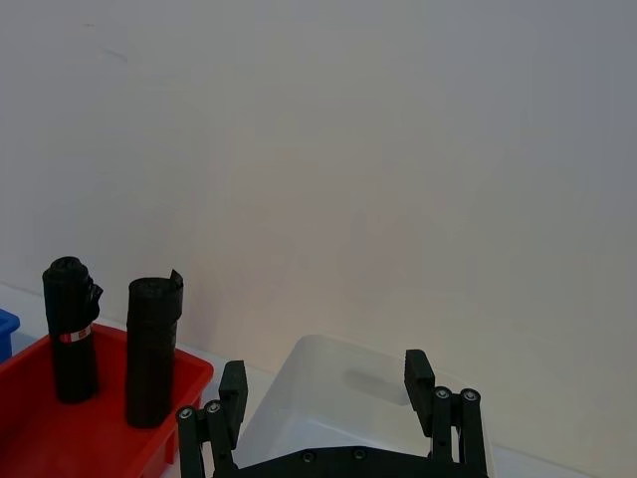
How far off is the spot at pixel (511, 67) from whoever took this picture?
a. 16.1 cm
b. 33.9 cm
b

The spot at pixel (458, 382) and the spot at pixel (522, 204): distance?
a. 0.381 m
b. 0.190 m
b

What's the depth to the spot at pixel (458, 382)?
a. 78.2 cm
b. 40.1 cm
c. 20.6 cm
b

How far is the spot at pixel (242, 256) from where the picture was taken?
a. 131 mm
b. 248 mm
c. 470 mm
c

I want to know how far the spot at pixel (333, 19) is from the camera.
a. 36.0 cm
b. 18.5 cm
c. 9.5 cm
a

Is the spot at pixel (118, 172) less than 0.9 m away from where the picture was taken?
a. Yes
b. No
a

